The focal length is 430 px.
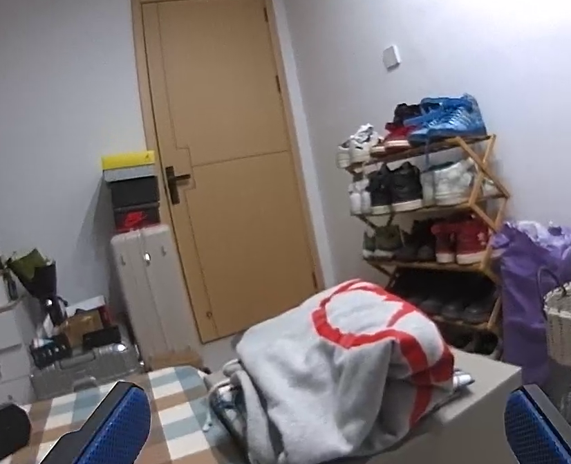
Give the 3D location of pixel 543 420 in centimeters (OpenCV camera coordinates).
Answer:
(6.0, 4.4, 8.0)

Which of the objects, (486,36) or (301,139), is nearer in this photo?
(486,36)

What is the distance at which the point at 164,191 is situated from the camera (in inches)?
82.40

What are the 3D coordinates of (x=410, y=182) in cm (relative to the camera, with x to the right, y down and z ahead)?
(41.8, -16.8, 138.4)

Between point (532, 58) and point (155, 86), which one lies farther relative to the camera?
point (155, 86)

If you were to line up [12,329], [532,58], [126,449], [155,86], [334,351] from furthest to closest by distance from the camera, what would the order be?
[155,86]
[12,329]
[532,58]
[334,351]
[126,449]

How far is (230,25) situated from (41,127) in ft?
3.802

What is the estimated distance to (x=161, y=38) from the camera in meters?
2.050

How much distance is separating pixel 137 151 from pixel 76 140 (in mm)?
323

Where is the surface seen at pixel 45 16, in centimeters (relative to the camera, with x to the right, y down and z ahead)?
(-128.7, -113.8, 178.1)

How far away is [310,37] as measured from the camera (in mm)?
2180

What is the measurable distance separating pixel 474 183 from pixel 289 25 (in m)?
1.695

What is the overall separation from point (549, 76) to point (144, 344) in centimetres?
170.8

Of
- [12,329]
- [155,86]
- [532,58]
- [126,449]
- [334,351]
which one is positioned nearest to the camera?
[126,449]

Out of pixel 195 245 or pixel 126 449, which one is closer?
pixel 126 449

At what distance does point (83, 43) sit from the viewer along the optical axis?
1.881 meters

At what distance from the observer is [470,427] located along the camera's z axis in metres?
0.423

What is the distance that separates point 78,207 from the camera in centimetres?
191.9

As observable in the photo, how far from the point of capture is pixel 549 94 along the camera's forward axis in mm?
1011

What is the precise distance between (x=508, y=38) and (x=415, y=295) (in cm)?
98.5

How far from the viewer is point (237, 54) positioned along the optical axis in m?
2.227

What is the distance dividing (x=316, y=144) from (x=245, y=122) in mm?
413

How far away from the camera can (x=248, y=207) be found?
2278 mm
